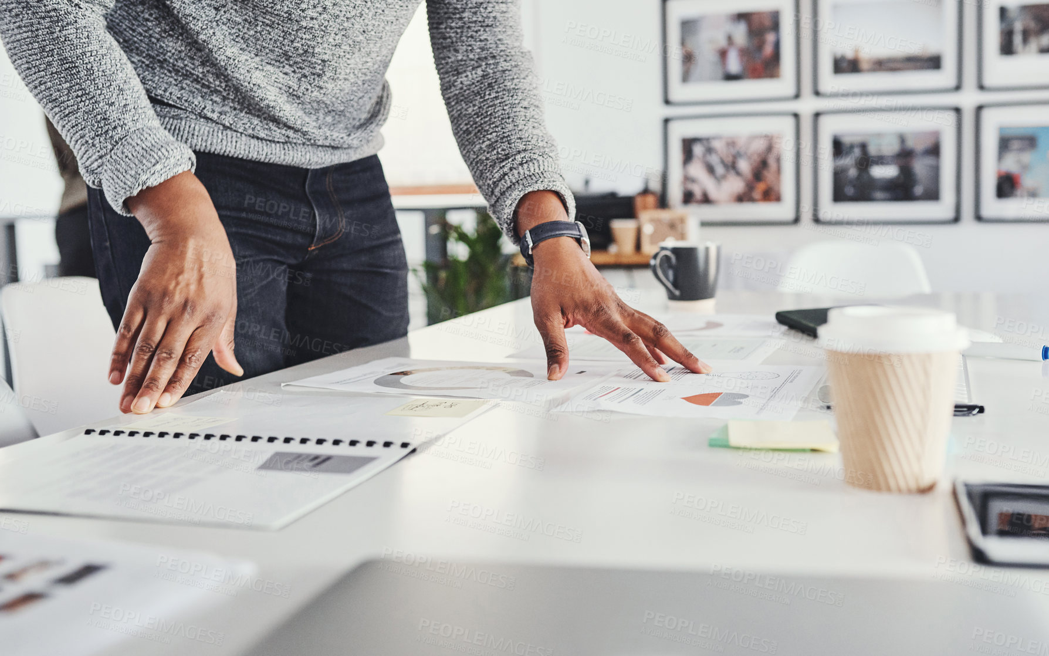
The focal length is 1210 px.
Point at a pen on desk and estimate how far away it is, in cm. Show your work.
Pixel: (958, 409)
Edge pixels: (826, 407), (983, 409)
Size in the image = √((983 - 826)² + (409 - 407)²) = 157 px
Physical size ≈ 11.4 cm
Depth = focal length · physical size / size in the image = 1210 · 11.4 / 157 = 87.9 cm
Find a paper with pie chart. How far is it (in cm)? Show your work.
Pixel: (455, 380)
Edge pixels: (286, 383), (606, 377)
Size in the image = √((606 - 286)² + (383 - 377)²) = 320 px
Physical size ≈ 28.2 cm
Depth = focal length · physical size / size in the image = 1210 · 28.2 / 320 = 106.6 cm
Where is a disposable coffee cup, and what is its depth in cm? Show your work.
Pixel: (893, 392)
Edge pixels: (889, 308), (897, 490)
Size in the image = √((897 - 889)² + (490 - 308)²) = 182 px
Physical size ≈ 10.7 cm
Depth = focal length · physical size / size in the image = 1210 · 10.7 / 182 = 71.1 cm
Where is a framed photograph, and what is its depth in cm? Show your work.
Pixel: (887, 166)
Edge pixels: (816, 172), (957, 161)
Size in the image = √((957 - 816)² + (172 - 161)²) = 141 px
Physical size ≈ 38.0 cm
Depth = focal length · physical size / size in the image = 1210 · 38.0 / 141 = 326.1 cm
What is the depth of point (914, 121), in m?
3.224
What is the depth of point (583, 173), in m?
3.577
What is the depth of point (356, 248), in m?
1.379
